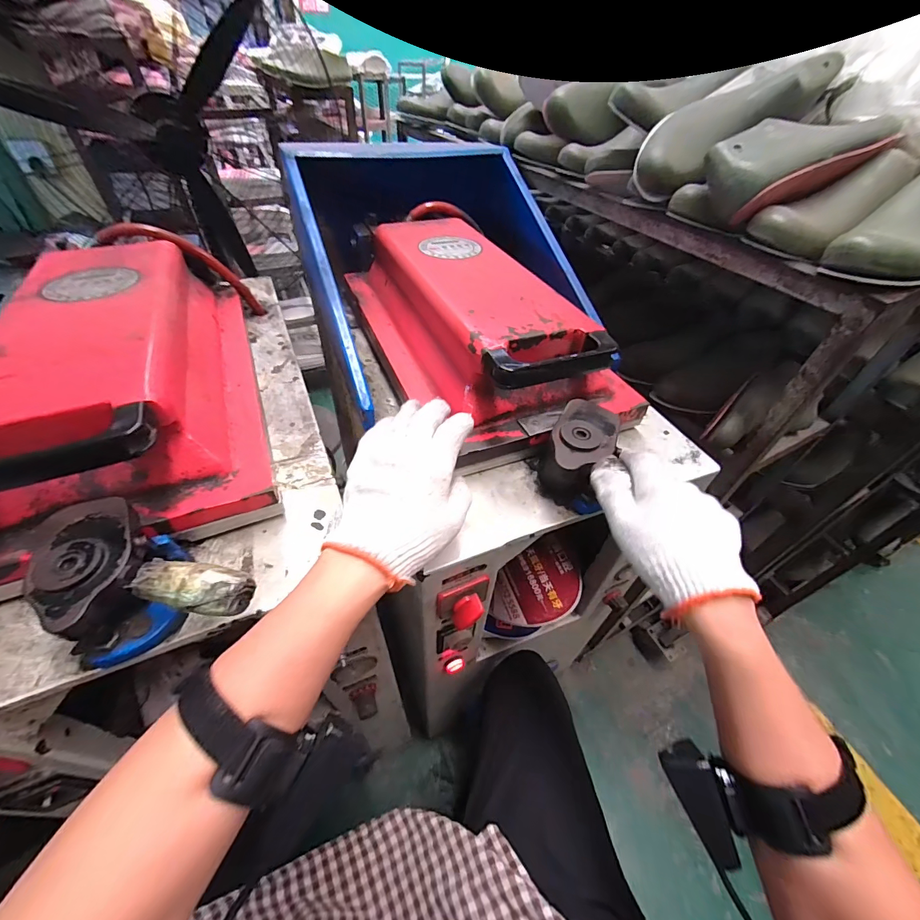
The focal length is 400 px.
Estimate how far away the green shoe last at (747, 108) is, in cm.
49.7
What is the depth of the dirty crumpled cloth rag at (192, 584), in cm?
29.8
